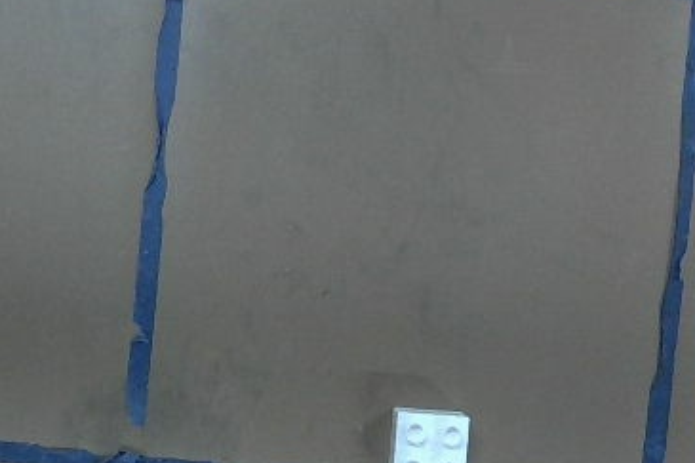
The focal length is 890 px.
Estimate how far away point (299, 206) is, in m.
0.404
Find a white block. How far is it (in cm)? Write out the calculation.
Location: (429, 437)
Opposite edges: (392, 446), (466, 451)
Size in pixels = √((466 − 392)² + (451 − 446)²) = 74 px
Actual size ≈ 3.2 cm
Distance = focal length × actual size ÷ size in pixels = 890 × 3.2 ÷ 74 = 38.5 cm
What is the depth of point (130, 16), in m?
0.402
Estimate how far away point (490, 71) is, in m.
0.402
